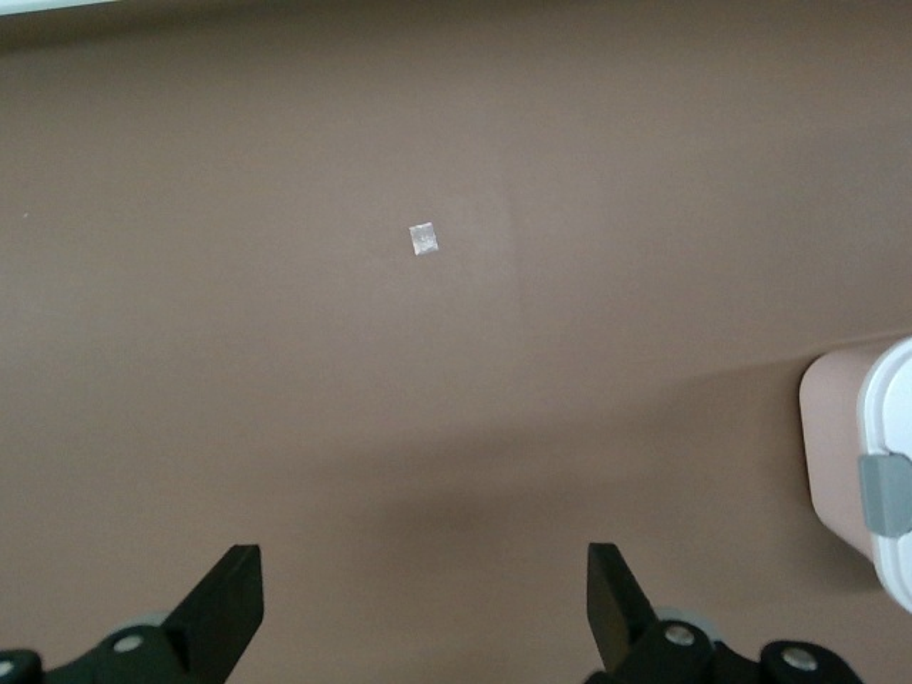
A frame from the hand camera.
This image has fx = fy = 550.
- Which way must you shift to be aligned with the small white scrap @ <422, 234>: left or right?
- Left.
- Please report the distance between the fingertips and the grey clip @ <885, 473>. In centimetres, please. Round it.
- 43 centimetres.
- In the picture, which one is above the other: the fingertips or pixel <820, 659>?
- The fingertips.
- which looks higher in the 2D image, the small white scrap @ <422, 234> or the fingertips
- The small white scrap @ <422, 234>.
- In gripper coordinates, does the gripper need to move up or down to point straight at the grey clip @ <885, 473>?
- Down.
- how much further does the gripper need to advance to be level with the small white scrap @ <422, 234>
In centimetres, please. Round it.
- 42 centimetres.
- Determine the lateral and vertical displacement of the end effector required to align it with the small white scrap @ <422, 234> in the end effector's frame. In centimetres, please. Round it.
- 3 centimetres to the left, 14 centimetres up.
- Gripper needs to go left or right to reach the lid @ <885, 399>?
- Right.
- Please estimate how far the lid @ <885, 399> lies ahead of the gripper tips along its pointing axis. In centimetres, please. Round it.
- 27 centimetres.
